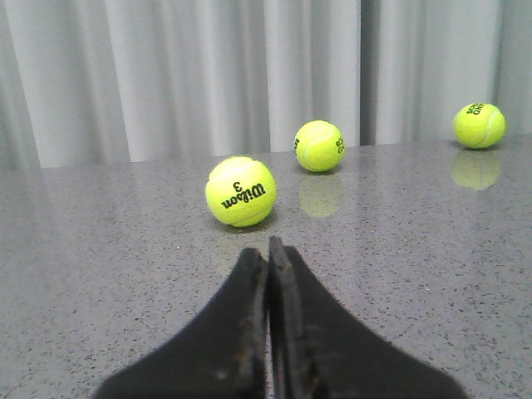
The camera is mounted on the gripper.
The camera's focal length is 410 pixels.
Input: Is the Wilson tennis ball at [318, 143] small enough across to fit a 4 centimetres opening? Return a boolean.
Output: False
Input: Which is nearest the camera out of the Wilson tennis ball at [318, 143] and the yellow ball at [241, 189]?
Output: The yellow ball
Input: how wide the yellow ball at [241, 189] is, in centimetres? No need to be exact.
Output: 6 centimetres
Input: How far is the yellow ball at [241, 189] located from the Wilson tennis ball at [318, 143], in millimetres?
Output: 184 millimetres
